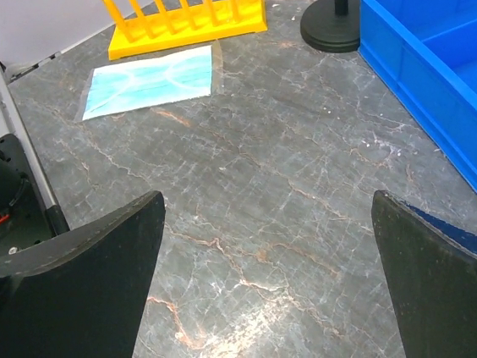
Query: Looking at this frame, how far are the fingertips from the light-blue paper mask at [150, 82]? Reply in plain English.
Result: The gap is 39.0 cm.
Query: What's the spacing between the jaw tips and the yellow holed tube rack at [192, 24]? Reply in plain English.
Result: approx 42.7 cm
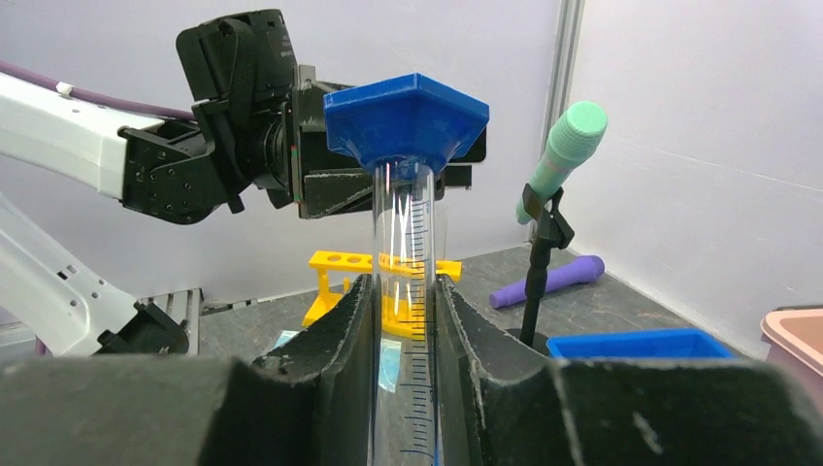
Query: Looking at this frame, how far are the fingertips from the black clamp stand at [555, 233]? Reply in plain English.
Result: The gap is 34.4 cm.
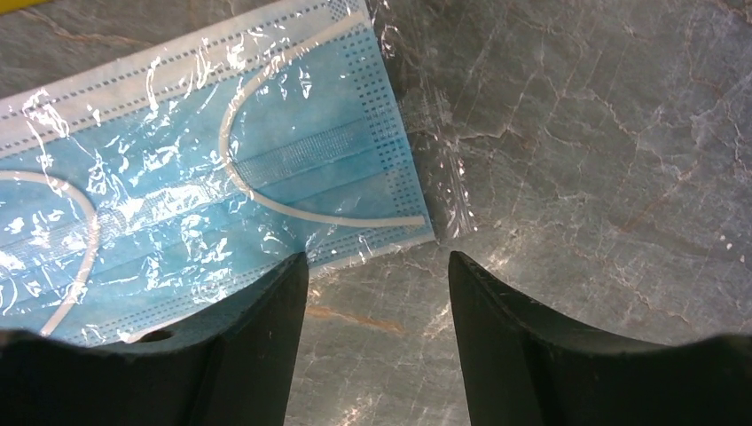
Query: Looking at this frame, how far are the fingertips from the light-blue paper mask at [210, 157]? Reply in plain English.
Result: The gap is 7.1 cm.
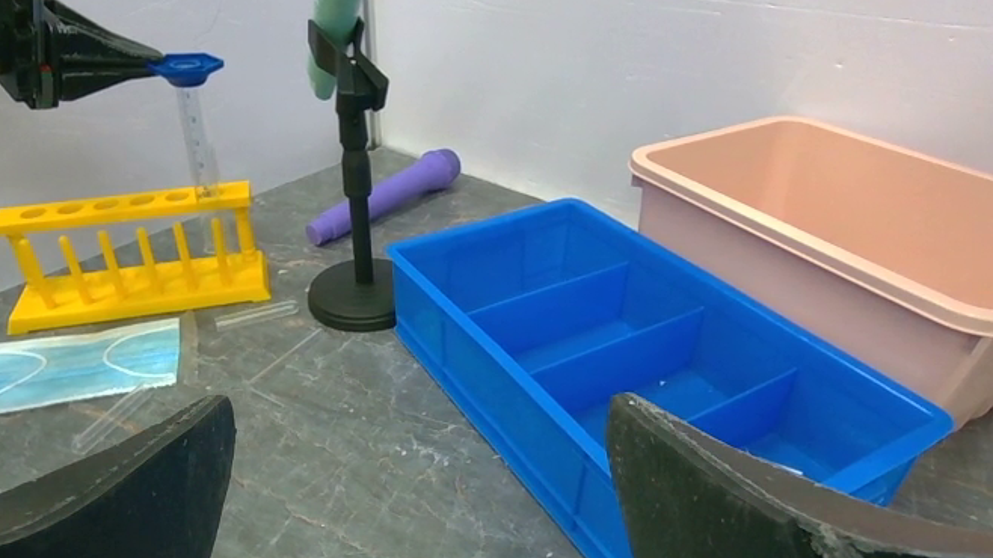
Query: Looking at this frame, how far are the fingertips from the mint-green tube at [346, 2]? Reply in plain English.
Result: The gap is 40.1 cm.
